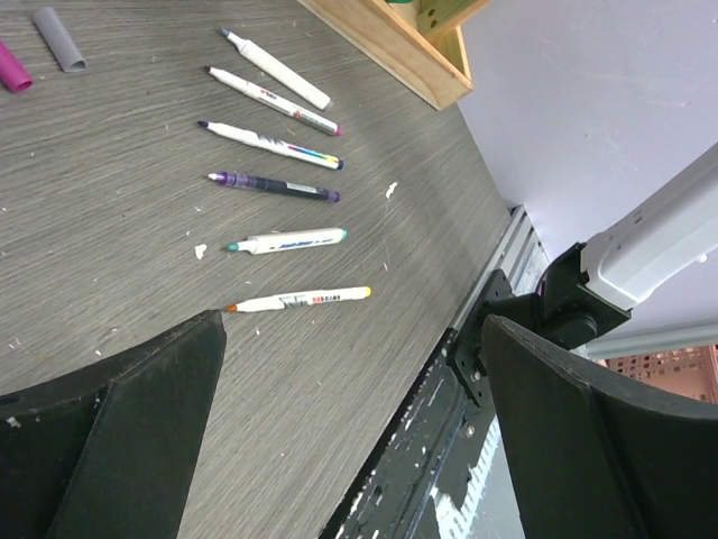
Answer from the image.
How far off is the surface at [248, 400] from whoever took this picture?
26.7 centimeters from the camera.

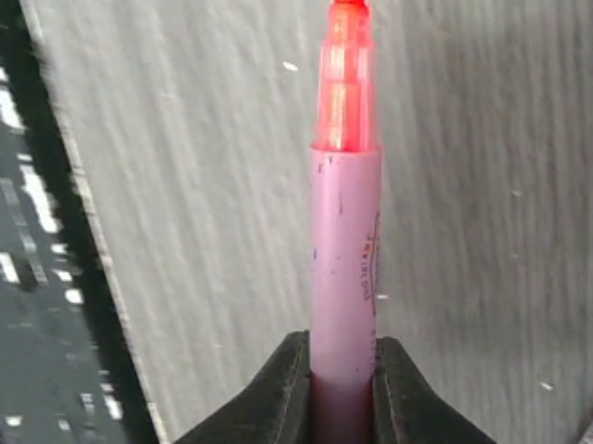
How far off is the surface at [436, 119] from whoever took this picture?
14.3 centimeters from the camera.

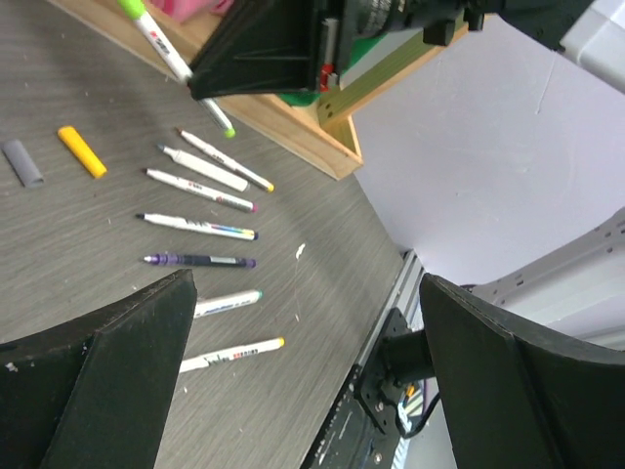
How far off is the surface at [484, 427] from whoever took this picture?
9.5 centimeters from the camera.

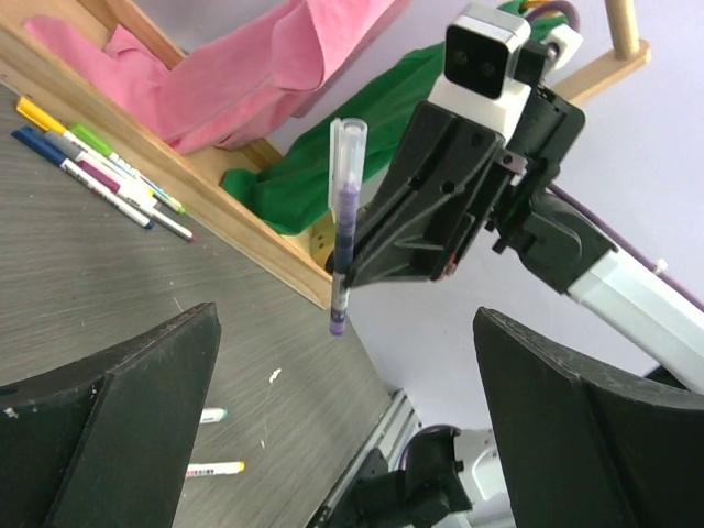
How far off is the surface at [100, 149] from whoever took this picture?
43.5 centimeters from the camera.

